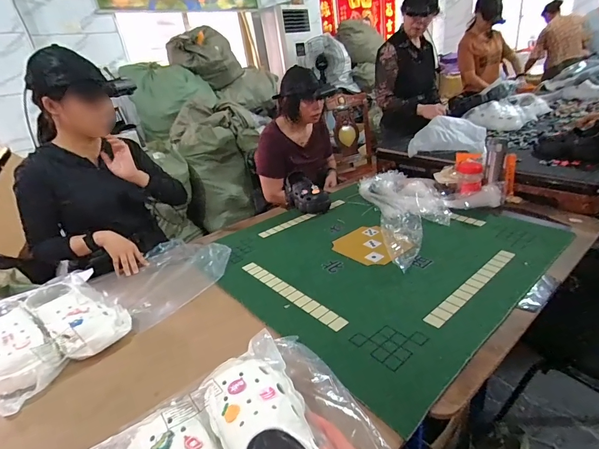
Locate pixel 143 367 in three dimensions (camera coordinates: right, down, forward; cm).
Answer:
(-32.1, 29.9, 74.2)

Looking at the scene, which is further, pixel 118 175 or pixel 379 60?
pixel 379 60

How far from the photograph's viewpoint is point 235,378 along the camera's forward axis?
1.710 feet

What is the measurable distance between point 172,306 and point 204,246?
0.971ft

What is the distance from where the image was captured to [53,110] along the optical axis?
43.02 inches

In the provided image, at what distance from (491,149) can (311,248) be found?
852 mm

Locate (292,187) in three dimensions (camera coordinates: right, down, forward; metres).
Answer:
(-0.024, -0.160, 1.466)

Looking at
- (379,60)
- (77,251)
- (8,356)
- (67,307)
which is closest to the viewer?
(8,356)

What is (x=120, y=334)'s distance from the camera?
82.5 cm

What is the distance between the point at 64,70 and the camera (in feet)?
3.570

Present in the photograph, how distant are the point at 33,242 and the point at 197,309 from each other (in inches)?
28.59

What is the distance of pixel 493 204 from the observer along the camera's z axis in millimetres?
1294

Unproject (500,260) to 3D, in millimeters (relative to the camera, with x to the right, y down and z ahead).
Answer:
(582, 104, 927)

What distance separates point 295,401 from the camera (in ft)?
1.671

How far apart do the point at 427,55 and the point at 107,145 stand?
6.043ft

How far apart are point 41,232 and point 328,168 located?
4.404ft

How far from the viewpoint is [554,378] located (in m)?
1.263

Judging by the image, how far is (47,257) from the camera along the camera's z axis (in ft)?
4.096

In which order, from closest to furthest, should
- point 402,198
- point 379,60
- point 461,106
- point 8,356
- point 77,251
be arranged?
point 8,356, point 77,251, point 402,198, point 379,60, point 461,106

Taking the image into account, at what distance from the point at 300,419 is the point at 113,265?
2.969ft

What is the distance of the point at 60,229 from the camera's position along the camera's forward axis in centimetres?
125.4

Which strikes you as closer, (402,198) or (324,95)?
(402,198)

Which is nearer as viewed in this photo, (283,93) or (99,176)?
(99,176)
